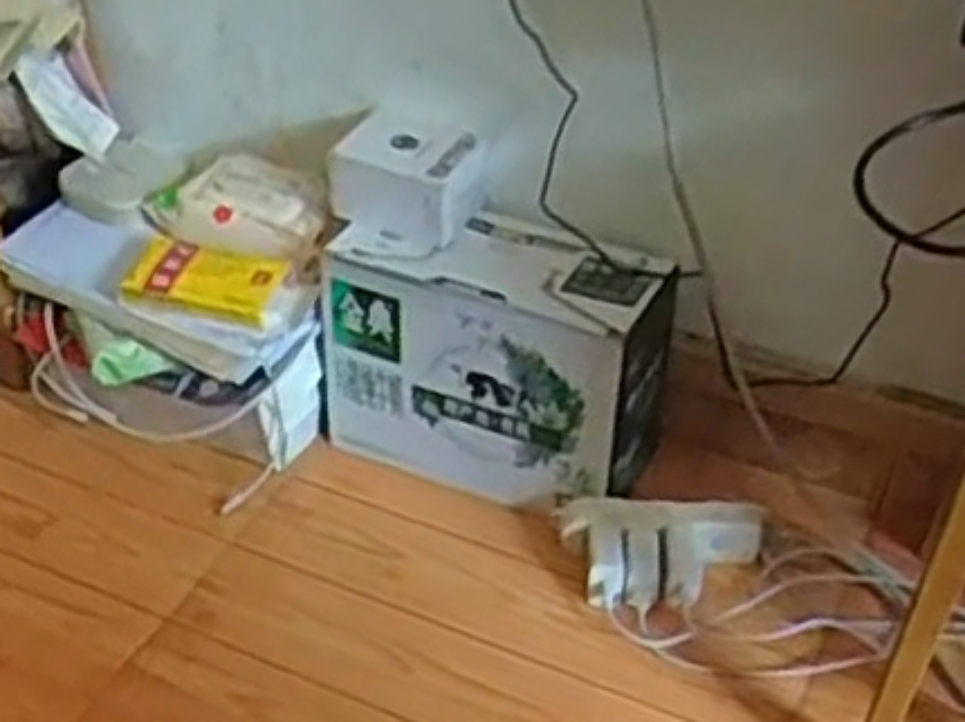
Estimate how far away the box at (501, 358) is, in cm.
125.1
